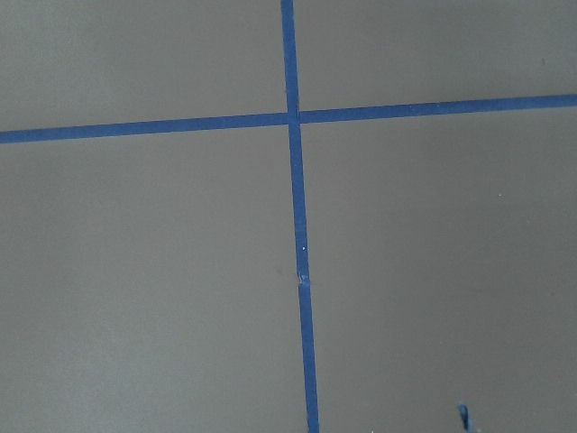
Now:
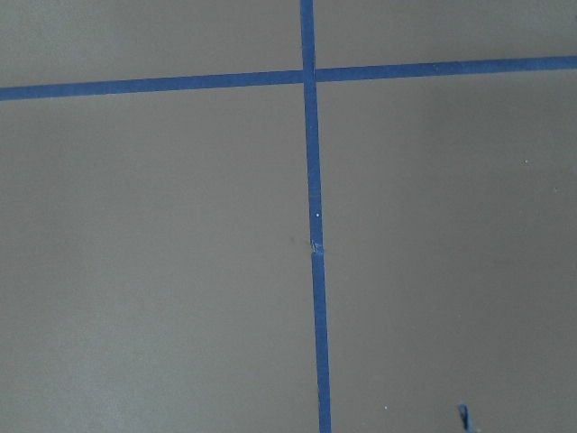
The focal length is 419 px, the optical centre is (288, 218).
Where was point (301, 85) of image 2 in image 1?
[286, 126]
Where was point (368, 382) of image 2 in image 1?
[354, 407]
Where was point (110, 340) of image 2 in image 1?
[106, 370]
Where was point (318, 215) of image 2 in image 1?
[304, 248]
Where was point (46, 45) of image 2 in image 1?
[45, 91]
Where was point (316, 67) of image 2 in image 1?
[300, 109]
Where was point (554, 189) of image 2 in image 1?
[527, 221]
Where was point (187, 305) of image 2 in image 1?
[180, 336]
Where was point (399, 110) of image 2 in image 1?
[379, 149]
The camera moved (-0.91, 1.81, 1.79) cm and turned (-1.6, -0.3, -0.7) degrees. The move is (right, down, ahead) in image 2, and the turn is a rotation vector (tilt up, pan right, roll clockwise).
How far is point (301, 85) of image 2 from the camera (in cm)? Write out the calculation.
In image 1: (286, 126)
Lens distortion: small
Corrected for the turn = (286, 126) rotated by (1.6, 0.3, 0.7) degrees = (289, 114)
Disparity in y = 114 - 85 = 29 px
Pixels from centre = 114 - 218 = -104 px
Depth = (focal length * move down - pixels from centre * move ahead) / disparity = (419 * 1.81 - (-104) * 1.79) / 29 = (758.39 - (-186.16)) / 29 = 944.55 / 29 = 32.6 cm
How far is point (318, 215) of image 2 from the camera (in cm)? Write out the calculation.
In image 1: (304, 248)
Lens distortion: small
Corrected for the turn = (304, 248) rotated by (1.6, 0.3, 0.7) degrees = (306, 236)
Disparity in y = 236 - 215 = 21 px
Pixels from centre = 236 - 218 = 18 px
Depth = (focal length * move down - pixels from centre * move ahead) / disparity = (419 * 1.81 - 18 * 1.79) / 21 = (758.39 - 32.22) / 21 = 726.17 / 21 = 34.6 cm
